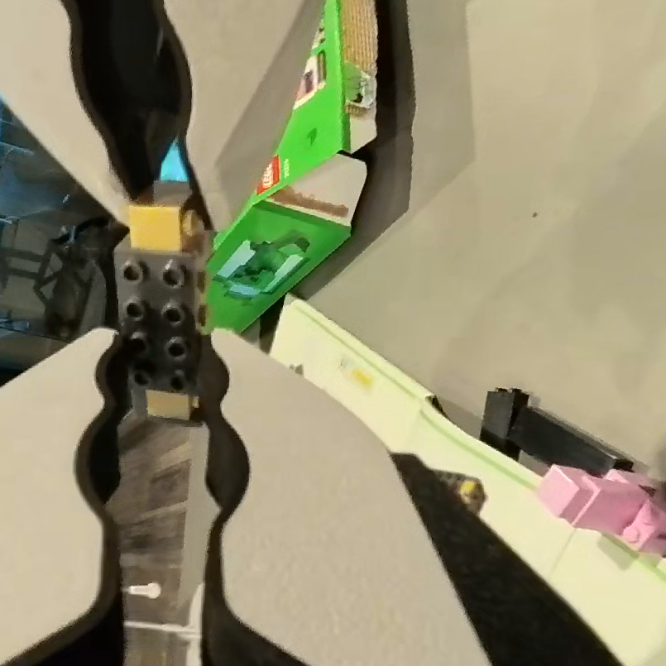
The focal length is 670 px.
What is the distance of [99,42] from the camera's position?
11.2cm

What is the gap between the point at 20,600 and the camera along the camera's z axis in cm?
6.4

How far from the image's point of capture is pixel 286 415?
0.104 metres

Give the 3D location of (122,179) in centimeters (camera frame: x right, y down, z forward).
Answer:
(-4.0, -2.8, 11.8)

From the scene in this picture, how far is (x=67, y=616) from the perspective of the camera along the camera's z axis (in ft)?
0.209

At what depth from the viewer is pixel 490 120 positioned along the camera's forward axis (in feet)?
1.279

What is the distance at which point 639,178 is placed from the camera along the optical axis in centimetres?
30.3

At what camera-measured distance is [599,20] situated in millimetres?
342

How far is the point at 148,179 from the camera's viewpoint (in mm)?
127

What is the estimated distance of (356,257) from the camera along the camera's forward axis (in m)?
0.469
